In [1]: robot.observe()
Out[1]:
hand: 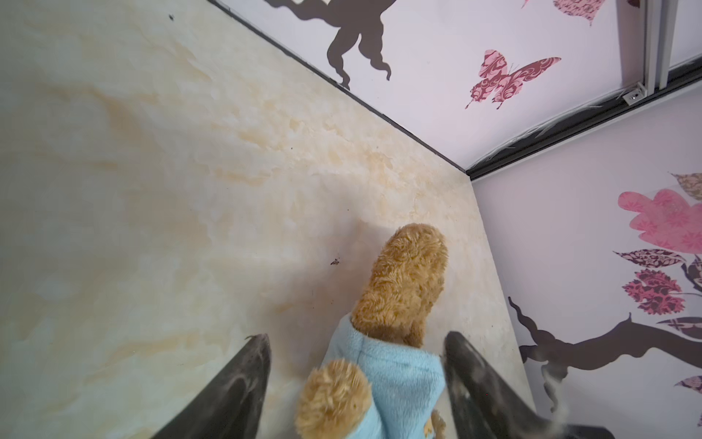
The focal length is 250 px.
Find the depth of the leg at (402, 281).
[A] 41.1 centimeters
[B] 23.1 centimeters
B
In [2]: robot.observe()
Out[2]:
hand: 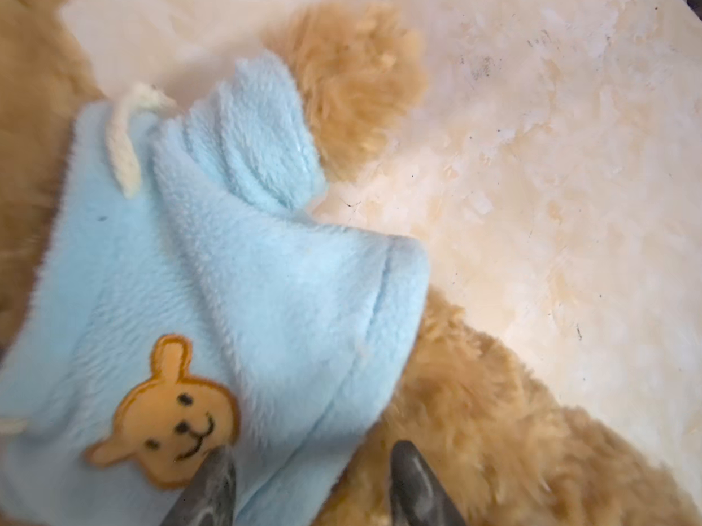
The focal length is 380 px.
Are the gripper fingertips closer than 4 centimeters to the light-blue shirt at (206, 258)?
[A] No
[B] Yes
A
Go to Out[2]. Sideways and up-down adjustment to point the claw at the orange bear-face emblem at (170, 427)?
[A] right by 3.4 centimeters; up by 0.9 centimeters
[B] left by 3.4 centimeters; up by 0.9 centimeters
B
